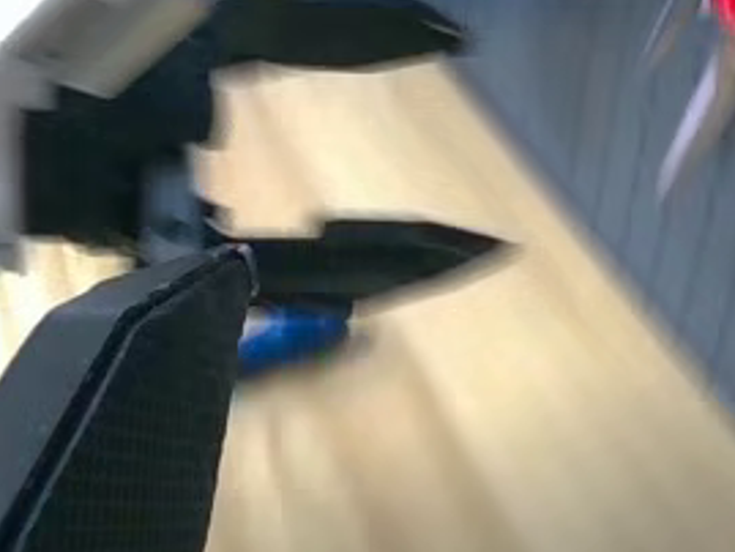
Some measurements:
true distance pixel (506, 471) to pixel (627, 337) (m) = 0.09
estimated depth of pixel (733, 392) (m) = 0.42
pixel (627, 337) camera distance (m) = 0.47
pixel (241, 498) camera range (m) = 0.43
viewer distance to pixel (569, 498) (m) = 0.42
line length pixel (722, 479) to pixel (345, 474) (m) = 0.15
